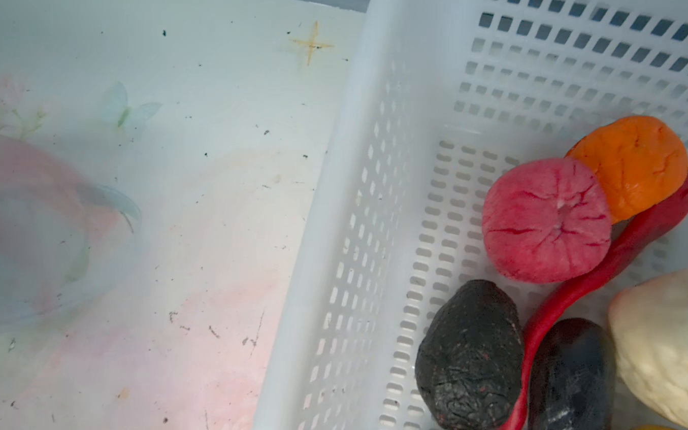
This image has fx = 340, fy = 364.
Estimate the true distance between the basket at <364, 149> and the point at <23, 146>.

About 28.1 centimetres

Is the basket at <364, 149> nearer the camera than the point at <101, 37>, or is it the reverse?

The basket at <364, 149>

What's the distance to the point at <317, 337> from the camera position?

About 13.6 centimetres

The food at <546, 221> is how far from the camera?

About 16.3 centimetres

Could you estimate how far the point at <371, 116> is from the camera?

About 15.1 centimetres

From the camera, how far is the point at <600, 208>?

About 16.0 centimetres

Checking: how far is the point at <505, 206> from the food at <546, 221>?

About 2.2 centimetres

